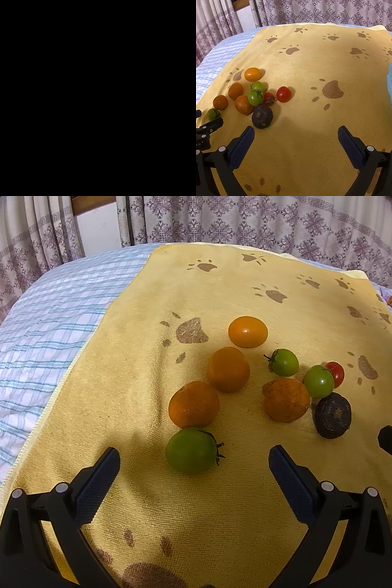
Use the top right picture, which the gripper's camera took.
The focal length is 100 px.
[INFO] the red tomato near (284, 94) width, estimated (cm): 2.8
[INFO] the red tomato near (284, 94) depth from viewpoint (cm): 17.7
